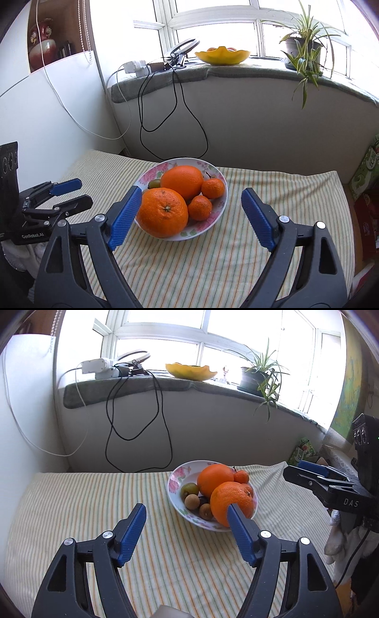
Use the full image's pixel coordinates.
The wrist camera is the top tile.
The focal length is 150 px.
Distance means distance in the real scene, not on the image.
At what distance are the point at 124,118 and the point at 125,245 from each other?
52.4 cm

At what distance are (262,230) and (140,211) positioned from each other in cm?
15.3

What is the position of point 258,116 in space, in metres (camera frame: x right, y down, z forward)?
(0.209, -0.103, 0.404)

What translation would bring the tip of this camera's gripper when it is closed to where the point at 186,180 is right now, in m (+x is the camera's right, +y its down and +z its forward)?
(-0.007, 0.013, 0.098)

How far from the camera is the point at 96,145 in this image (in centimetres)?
53.7

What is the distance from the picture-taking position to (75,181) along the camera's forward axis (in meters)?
0.174

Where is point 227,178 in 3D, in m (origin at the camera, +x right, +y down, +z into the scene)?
(0.077, 0.060, 0.292)

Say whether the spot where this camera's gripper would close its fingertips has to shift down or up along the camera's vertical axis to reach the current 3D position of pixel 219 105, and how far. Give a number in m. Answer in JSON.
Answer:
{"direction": "up", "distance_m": 0.173}

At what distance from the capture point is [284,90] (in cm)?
32.7

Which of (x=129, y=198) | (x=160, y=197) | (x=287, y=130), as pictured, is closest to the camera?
(x=129, y=198)

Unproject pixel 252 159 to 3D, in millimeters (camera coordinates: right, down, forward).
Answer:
(230, 37, 507)

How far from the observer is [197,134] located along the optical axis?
51.9cm

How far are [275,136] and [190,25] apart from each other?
1.046 m

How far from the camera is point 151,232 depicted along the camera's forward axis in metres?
0.167

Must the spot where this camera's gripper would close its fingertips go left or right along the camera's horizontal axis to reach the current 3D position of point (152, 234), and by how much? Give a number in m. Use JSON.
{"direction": "left", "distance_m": 0.053}

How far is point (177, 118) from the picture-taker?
50.3 centimetres

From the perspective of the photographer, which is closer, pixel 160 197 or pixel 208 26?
pixel 160 197

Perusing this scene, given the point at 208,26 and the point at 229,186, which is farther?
the point at 208,26

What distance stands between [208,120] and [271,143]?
23.1 cm

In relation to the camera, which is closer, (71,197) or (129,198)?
(129,198)

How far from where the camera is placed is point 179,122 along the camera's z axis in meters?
0.510

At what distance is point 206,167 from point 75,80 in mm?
571

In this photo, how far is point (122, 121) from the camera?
0.600m

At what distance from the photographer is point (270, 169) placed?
502 mm

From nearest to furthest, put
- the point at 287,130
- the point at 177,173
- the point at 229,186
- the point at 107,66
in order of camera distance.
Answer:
1. the point at 177,173
2. the point at 229,186
3. the point at 287,130
4. the point at 107,66

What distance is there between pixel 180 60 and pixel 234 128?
36.6 cm

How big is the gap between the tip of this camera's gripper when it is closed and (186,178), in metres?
0.101
